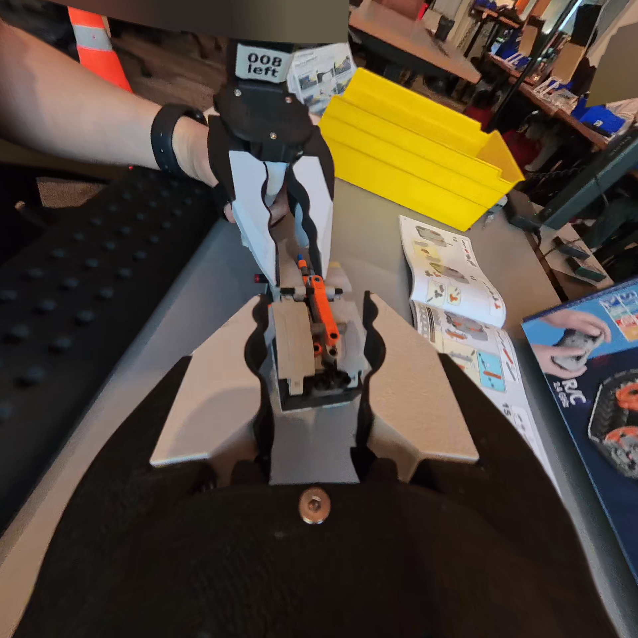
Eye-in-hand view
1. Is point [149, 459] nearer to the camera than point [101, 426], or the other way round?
Point [149, 459]
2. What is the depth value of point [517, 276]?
0.416 m
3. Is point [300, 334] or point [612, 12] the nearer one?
Point [300, 334]
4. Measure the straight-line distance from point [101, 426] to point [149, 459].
0.141 m
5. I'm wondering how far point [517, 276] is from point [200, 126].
0.467 m
